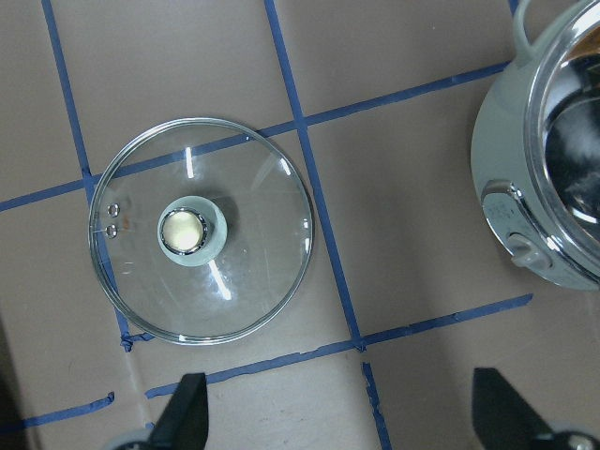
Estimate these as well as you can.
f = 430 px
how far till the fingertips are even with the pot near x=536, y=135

6.9 in

